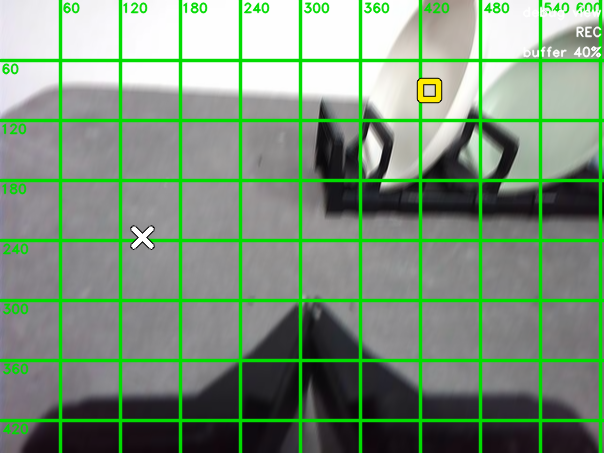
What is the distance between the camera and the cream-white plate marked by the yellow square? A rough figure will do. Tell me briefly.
Maybe 43 cm.
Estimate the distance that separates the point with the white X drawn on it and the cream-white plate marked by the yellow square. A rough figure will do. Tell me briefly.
roughly 31 cm
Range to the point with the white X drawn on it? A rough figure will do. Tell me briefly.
Its depth is about 36 cm.
